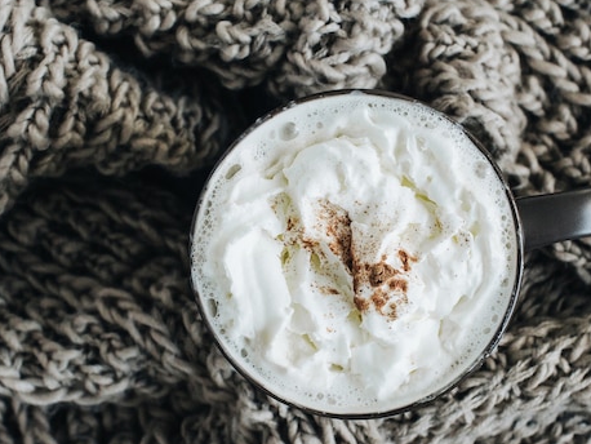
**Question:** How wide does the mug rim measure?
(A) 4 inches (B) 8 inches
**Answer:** (A) 4 inches

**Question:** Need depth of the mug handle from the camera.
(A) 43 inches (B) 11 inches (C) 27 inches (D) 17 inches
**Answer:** (D) 17 inches

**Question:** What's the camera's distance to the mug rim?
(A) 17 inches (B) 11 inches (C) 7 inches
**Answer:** (A) 17 inches

